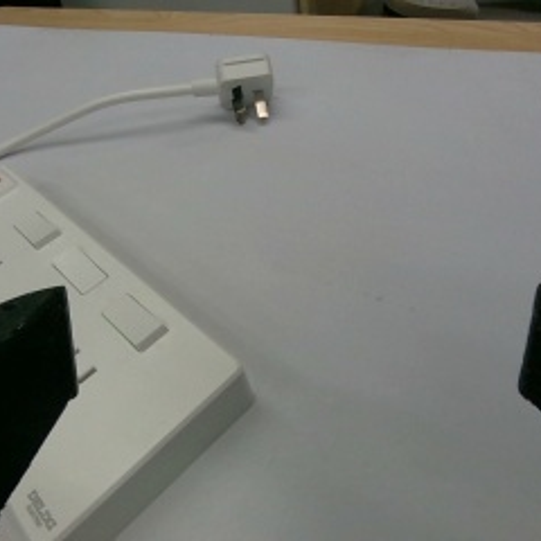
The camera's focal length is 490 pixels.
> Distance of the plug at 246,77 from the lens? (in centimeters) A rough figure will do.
Roughly 30 cm.
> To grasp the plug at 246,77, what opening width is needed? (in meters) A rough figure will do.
Close to 0.03 m.
